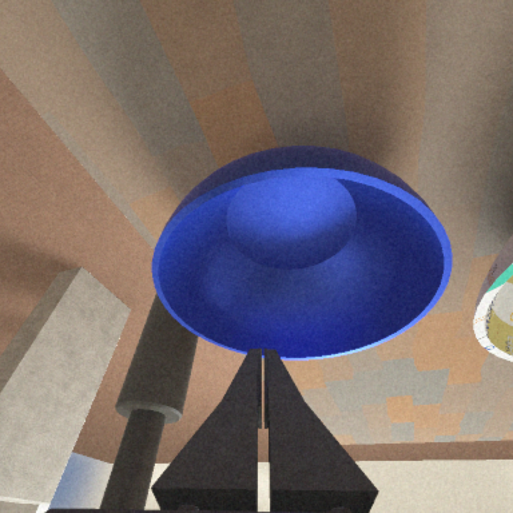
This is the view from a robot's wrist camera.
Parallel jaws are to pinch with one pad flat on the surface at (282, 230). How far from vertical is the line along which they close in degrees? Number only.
0
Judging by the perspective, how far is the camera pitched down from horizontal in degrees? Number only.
45
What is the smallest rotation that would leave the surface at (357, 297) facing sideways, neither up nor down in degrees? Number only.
26
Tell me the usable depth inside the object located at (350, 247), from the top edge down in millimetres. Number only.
51
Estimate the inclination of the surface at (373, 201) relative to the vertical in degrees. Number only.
41
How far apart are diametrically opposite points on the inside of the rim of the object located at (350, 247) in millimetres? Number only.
123
